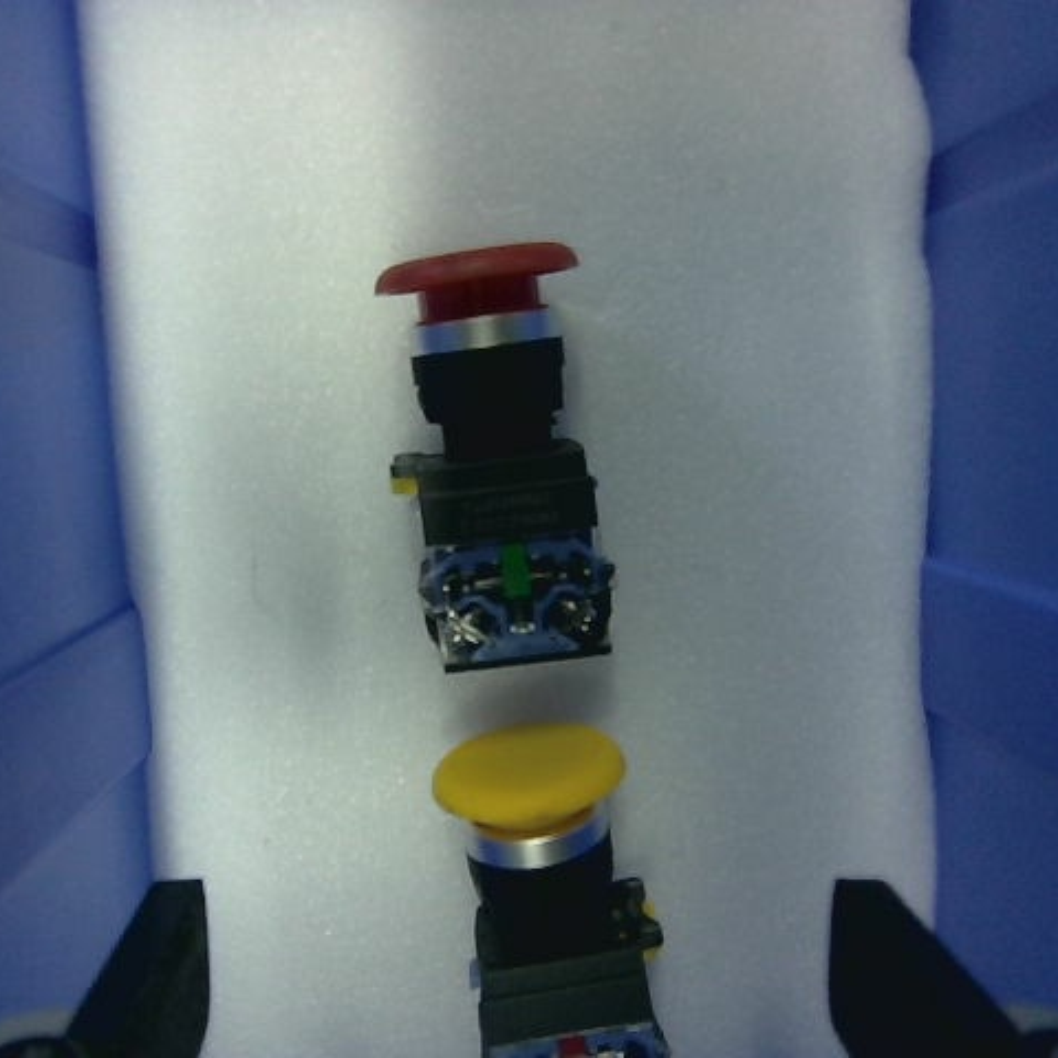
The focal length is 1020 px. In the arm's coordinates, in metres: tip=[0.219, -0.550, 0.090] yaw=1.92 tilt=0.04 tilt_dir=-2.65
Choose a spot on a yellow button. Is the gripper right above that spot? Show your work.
Yellow button: at (519, 781)
Going straight down, the gripper lands at: (516, 821)
Error right in the image ≈ 0.000 m
Error up in the image ≈ 0.006 m
Image right, in the arm's axes = (cos(yaw), sin(yaw)) = (cos(1.92), sin(1.92)) = (-0.342, 0.940)
Image up, in the arm's axes = (-sin(yaw), cos(yaw)) = (-0.940, -0.342)
Move = error right * image right + error up * image up = 0.000 * (-0.342, 0.940) + 0.006 * (-0.940, -0.342) = (-0.006, -0.002) m
Goal = tip + move = (0.219, -0.550) + (-0.006, -0.002) = (0.213, -0.552) m
Distance to move = sqrt((-0.006)^2 + (-0.002)^2) = 0.006 m
Lined up (within 0.02 m)? 0.006 < 0.02, so yes
